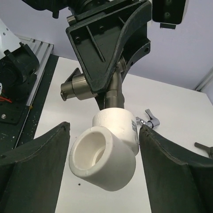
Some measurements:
measured fingertip distance to the white elbow near (105, 151) = 2 in
